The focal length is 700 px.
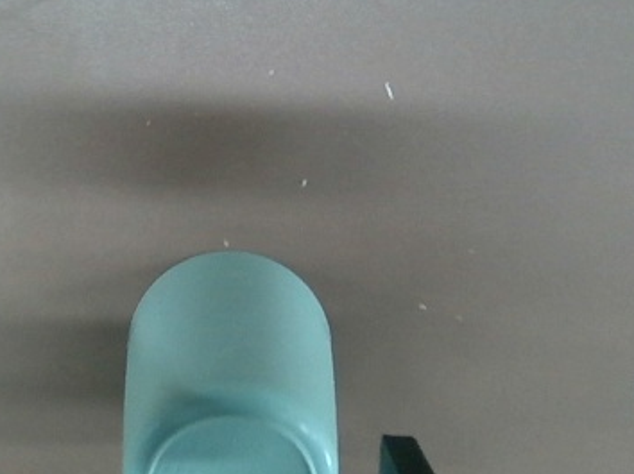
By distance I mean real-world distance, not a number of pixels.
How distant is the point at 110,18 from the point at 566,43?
0.499 ft

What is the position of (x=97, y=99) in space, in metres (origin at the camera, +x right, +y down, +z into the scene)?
(-0.074, -0.046, 0.224)

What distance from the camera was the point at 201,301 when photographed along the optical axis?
8.44 inches

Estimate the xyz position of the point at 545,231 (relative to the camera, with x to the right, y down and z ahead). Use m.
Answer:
(0.080, -0.002, 0.258)

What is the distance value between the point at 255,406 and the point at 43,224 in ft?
0.367

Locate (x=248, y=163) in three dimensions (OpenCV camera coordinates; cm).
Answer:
(-2.4, -2.5, 23.8)

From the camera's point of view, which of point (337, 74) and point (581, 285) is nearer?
point (337, 74)

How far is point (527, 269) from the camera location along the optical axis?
261mm

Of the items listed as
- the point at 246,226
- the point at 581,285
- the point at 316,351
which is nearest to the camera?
the point at 316,351

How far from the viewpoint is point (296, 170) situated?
0.240 metres

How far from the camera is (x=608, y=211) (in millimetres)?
259

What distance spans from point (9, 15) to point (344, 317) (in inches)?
6.16

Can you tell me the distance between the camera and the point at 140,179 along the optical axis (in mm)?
234

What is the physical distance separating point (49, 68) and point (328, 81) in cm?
9.4

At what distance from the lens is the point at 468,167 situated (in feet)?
0.813

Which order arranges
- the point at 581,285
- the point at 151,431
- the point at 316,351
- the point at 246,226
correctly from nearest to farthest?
the point at 151,431 < the point at 316,351 < the point at 246,226 < the point at 581,285

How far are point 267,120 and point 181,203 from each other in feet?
0.136

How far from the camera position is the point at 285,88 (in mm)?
232

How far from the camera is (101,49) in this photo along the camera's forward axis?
8.66 inches

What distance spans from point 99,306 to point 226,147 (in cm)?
7.4

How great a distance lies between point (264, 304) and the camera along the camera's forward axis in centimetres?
21.8

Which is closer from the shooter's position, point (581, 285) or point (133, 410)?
point (133, 410)

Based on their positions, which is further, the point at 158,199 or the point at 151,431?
the point at 158,199
